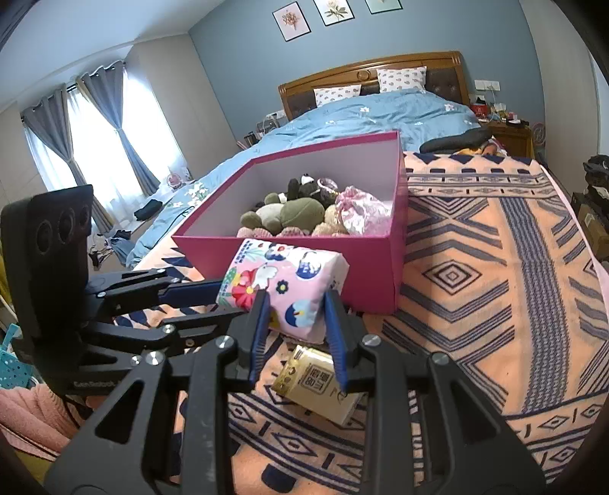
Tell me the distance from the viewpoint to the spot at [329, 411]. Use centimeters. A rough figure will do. 15 cm
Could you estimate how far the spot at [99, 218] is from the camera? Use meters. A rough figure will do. 1.76 m
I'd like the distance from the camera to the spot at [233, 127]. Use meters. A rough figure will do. 2.74 m
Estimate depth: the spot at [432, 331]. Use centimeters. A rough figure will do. 18 cm
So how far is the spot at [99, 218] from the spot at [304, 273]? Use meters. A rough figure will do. 2.58 m
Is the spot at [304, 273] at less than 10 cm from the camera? No
